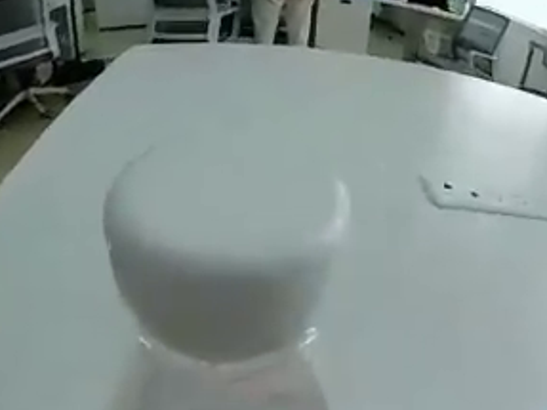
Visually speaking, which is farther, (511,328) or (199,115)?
(199,115)

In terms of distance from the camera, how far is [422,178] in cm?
42.1

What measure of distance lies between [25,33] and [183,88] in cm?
216.9

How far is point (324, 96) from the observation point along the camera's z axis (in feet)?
1.96

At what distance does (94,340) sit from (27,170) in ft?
0.84

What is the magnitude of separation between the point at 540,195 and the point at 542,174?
78 millimetres

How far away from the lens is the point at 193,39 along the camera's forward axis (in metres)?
2.37

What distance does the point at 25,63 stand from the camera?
207.4 centimetres

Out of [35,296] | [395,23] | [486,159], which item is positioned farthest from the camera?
[395,23]

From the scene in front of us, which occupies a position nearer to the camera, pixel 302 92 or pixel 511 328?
pixel 511 328

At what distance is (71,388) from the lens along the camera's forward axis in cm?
19.1

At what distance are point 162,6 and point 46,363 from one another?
2524mm

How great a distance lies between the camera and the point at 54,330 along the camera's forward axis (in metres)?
0.22

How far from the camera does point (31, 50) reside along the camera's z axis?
2.06 meters

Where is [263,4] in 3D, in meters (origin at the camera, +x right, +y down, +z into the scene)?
(-0.038, -1.274, 2.326)

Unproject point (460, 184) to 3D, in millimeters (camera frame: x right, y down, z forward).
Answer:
(210, -30, 422)

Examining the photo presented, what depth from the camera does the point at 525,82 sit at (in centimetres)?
262.3
